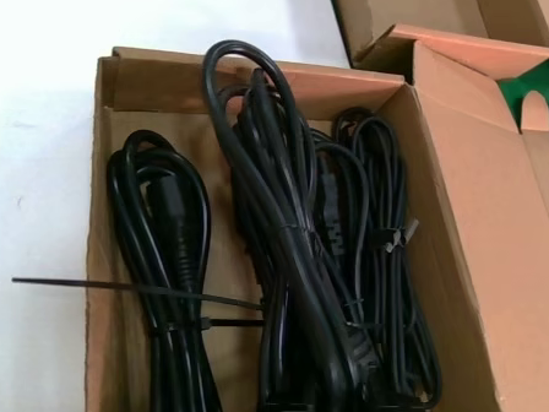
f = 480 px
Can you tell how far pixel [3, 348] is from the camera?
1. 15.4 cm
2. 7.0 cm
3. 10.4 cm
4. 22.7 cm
4
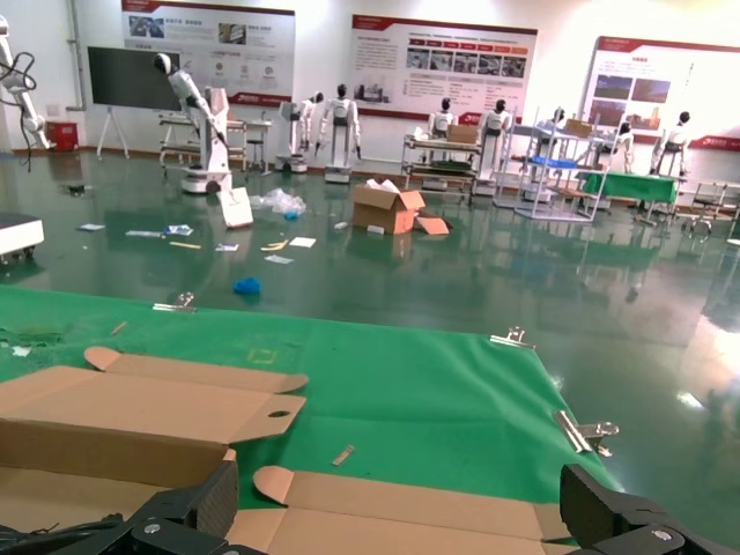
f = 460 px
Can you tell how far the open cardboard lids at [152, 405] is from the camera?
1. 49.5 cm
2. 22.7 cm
1
